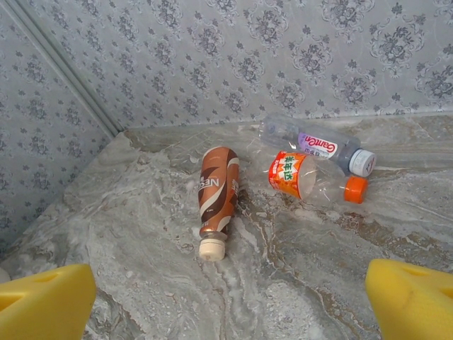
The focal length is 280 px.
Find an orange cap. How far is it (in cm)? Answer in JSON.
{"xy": [356, 187], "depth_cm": 30.8}
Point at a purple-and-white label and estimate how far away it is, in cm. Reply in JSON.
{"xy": [312, 145], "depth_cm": 36.9}
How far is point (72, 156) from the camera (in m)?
0.739
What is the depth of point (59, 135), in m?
0.709
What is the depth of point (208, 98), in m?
0.593
